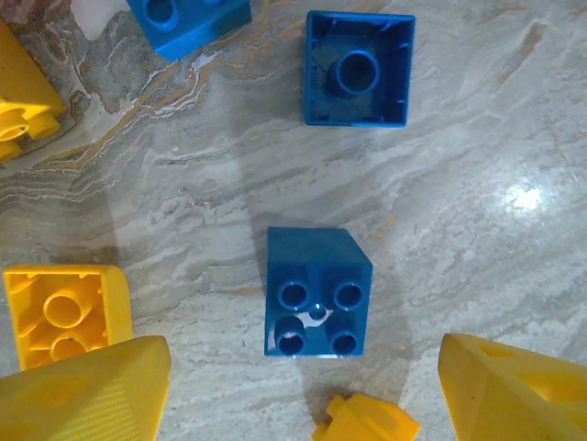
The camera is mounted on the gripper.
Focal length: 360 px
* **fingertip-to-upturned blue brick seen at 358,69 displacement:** 1.7 cm to the right, then 6.6 cm up, then 5.3 cm forward.
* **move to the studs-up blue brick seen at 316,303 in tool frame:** 0.4 cm to the right, then 0.4 cm up, then 1.7 cm forward.
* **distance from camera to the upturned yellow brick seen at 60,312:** 12.2 cm.
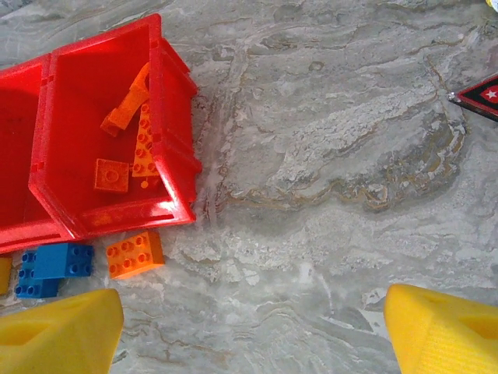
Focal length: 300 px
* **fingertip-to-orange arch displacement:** 12.7 cm to the left, then 1.8 cm up, then 25.3 cm forward.
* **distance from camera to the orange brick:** 27.8 cm.
